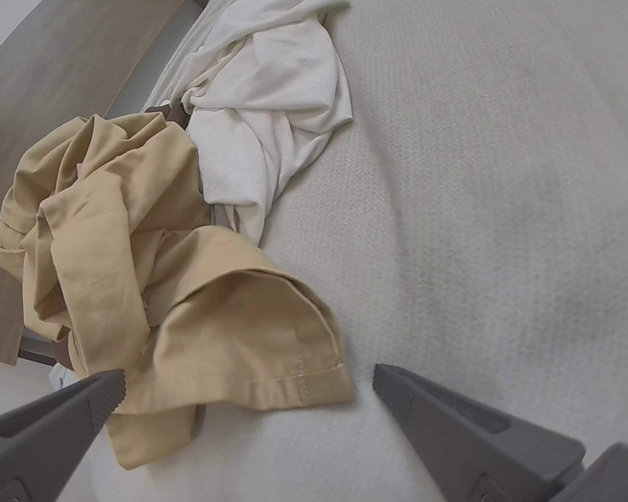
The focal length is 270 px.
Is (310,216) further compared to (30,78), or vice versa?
(30,78)

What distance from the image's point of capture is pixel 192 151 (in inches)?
5.55

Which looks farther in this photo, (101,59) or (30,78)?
(101,59)

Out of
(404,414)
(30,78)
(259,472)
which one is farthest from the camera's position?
(30,78)

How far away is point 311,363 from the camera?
0.094 m

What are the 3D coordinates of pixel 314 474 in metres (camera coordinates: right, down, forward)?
(0.005, 0.080, 0.081)

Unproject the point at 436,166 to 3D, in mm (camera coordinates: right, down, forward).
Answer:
(46, -30, 96)

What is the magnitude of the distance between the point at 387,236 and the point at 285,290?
4.2 cm

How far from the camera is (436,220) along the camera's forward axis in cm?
9.1

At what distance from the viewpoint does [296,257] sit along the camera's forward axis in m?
0.122

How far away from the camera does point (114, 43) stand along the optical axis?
50.8 centimetres

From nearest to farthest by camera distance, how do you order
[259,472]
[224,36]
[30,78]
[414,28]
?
[259,472]
[414,28]
[224,36]
[30,78]

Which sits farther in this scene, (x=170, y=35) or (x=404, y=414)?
(x=170, y=35)

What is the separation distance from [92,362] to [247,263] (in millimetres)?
78

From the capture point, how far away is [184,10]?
719 mm

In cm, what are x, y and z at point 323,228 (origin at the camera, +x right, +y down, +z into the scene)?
(0.4, -1.0, 12.0)

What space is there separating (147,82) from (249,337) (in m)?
0.888

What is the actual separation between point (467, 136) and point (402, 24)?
90 millimetres

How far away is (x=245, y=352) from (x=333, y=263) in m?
0.049

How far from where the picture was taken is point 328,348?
94 millimetres

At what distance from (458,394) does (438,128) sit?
91 mm

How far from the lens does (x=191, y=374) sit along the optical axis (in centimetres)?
9.1

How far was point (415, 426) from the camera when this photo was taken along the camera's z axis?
67mm
